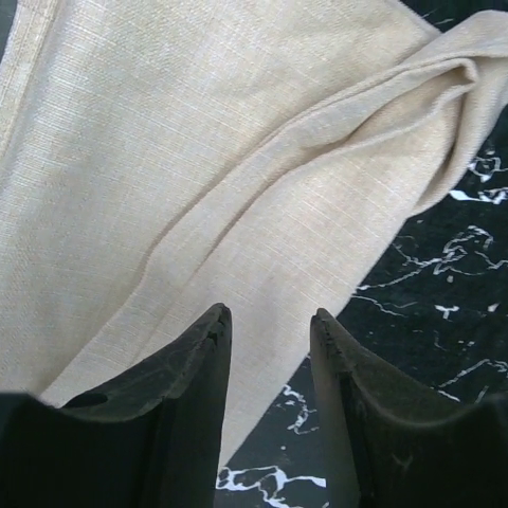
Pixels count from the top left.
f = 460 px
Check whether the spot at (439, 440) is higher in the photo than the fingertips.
No.
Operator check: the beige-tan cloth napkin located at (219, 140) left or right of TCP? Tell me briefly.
Left, that's it.
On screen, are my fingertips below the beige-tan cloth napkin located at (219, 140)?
Yes.
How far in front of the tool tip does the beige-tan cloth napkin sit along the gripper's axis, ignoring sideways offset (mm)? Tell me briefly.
Approx. 71 mm.
